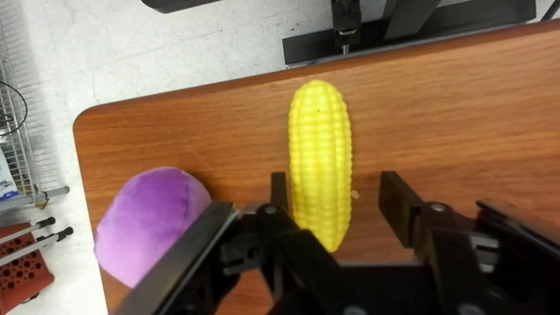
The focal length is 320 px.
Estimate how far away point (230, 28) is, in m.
0.96
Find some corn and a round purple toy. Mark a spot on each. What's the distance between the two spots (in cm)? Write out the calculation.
Corn: pixel (320, 134), depth: about 17.5 cm
Round purple toy: pixel (162, 199), depth: about 17.1 cm
Offset across the image: about 9.1 cm
Depth offset = 17.5 - 17.1 = 0.4 cm
Distance = sqrt(offset across the image^2 + depth offset^2) = sqrt(9.1^2 + 0.4^2) = 9.1 cm
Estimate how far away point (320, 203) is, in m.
0.18
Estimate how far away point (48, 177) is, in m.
1.20
